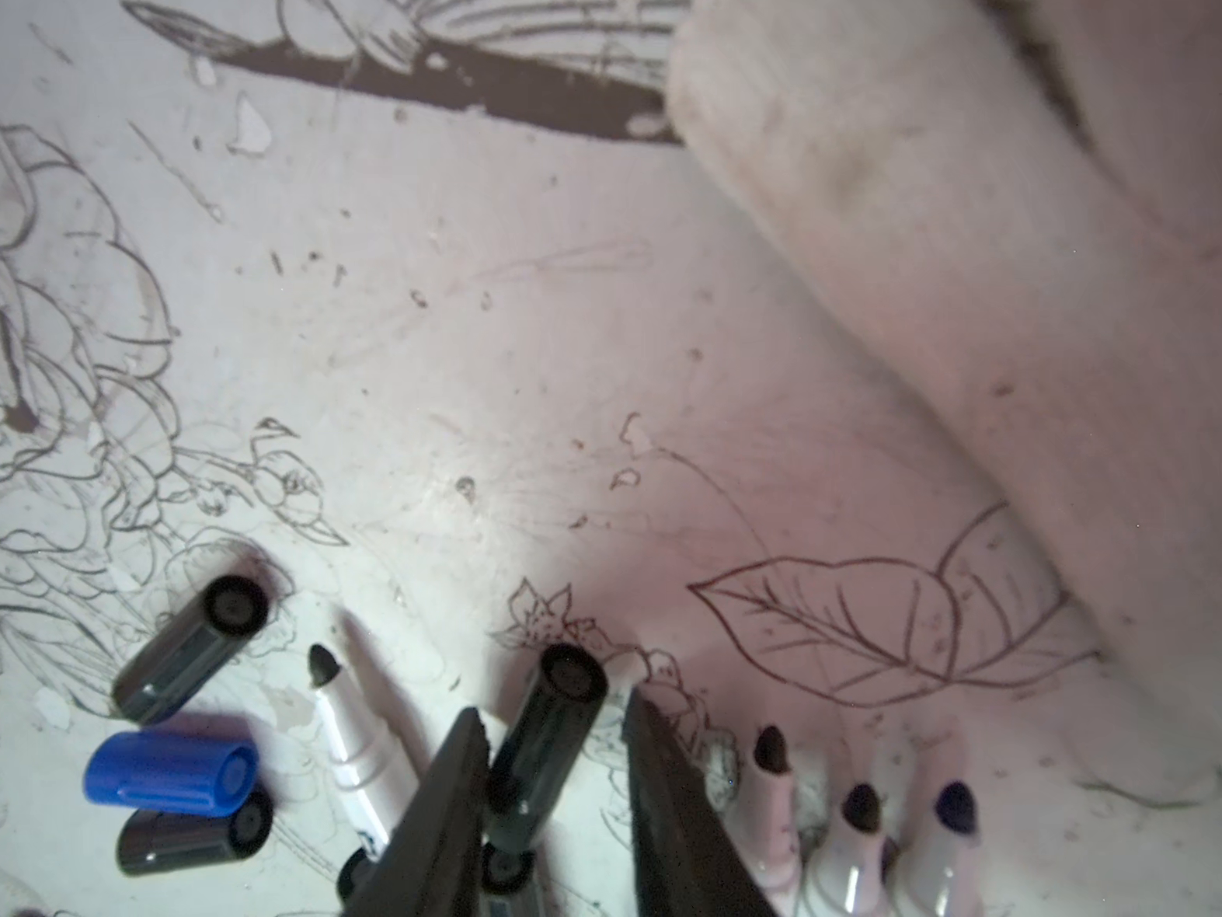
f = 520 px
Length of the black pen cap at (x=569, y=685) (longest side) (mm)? Approximately 38 millimeters
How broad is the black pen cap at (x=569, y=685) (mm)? Approximately 12 millimeters
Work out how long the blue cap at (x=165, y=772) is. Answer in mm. Approximately 37 millimeters
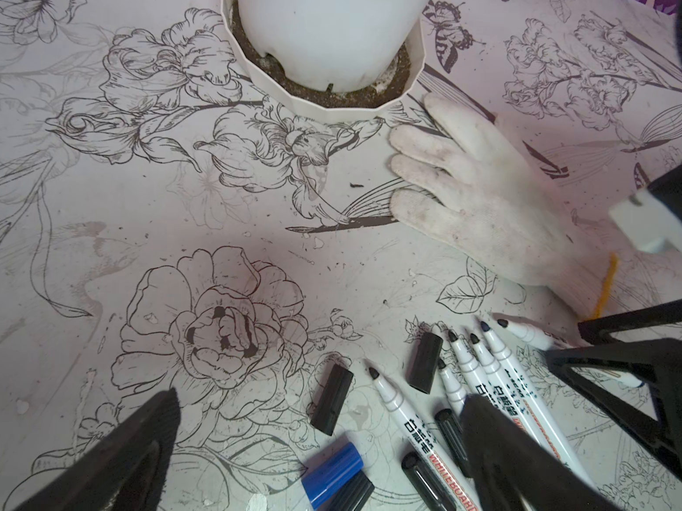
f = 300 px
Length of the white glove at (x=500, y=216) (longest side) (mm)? Approximately 208 millimeters
